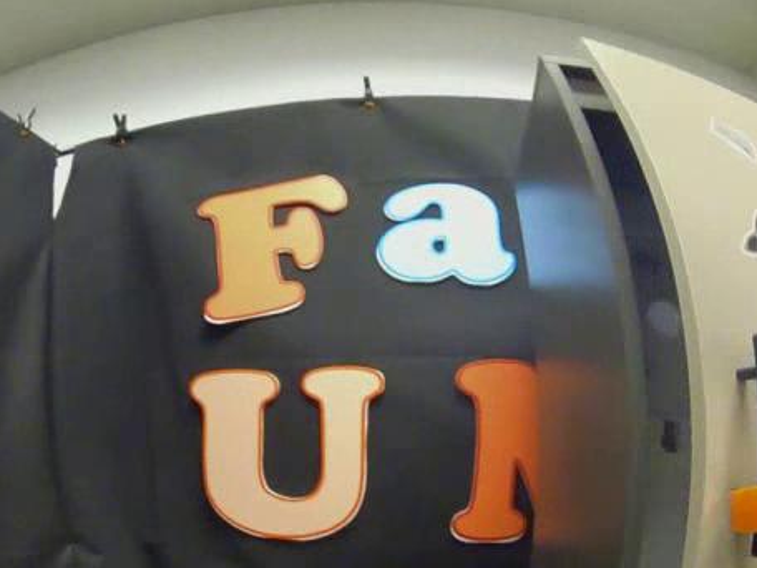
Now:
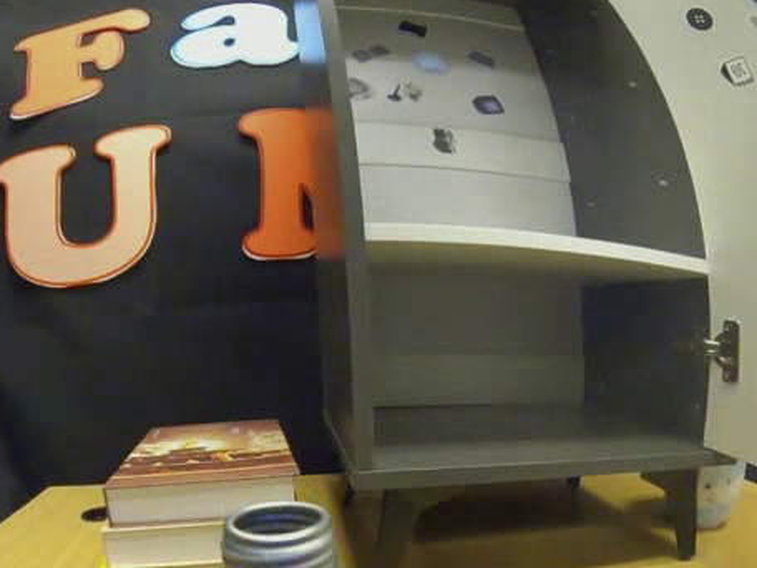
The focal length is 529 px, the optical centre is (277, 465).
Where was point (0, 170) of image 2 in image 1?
[196, 385]
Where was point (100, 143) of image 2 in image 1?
[307, 379]
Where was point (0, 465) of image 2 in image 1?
out of view
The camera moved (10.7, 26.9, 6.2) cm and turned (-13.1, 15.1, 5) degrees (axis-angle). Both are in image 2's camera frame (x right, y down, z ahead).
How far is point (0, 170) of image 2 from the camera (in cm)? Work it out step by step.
Same point in image 1: (196, 385)
Lens distortion: too large to triangulate
Depth ≈ 68.3 cm
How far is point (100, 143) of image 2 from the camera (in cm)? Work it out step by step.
Same point in image 1: (307, 379)
Lens distortion: too large to triangulate
Depth ≈ 67.9 cm
